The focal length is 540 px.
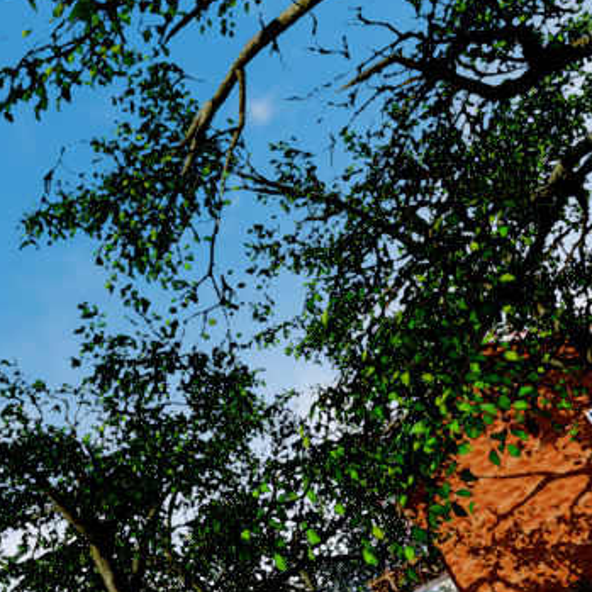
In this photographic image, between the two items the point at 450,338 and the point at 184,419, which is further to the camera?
the point at 184,419

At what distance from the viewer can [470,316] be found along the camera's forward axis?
212 inches

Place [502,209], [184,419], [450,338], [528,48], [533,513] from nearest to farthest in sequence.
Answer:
[528,48] < [450,338] < [184,419] < [502,209] < [533,513]

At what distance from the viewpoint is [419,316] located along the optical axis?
5433 millimetres

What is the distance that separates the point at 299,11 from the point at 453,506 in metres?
6.52

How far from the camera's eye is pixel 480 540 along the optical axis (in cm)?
1692

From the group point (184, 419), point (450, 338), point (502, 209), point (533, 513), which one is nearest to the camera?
point (450, 338)

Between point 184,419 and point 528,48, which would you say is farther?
point 184,419

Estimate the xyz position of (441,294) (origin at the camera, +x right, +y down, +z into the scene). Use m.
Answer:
(1.41, 0.03, 5.45)

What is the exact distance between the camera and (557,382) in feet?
60.5

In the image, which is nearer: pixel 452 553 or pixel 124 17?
pixel 124 17

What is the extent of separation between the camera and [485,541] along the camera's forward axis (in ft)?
55.3

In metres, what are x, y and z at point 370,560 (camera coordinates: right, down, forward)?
(0.61, 2.21, 4.27)

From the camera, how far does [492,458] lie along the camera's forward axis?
437 cm

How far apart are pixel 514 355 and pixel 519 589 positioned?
1510 cm

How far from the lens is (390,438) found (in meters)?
14.3

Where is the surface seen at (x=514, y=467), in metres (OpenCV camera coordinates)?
(7.15, 5.75, 17.62)

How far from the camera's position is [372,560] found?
4270 millimetres

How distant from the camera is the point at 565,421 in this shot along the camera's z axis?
17854mm

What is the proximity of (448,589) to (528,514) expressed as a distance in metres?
21.6

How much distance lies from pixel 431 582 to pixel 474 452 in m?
5.54

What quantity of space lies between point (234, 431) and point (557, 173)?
1360cm

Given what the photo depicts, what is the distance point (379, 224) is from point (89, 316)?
732 centimetres
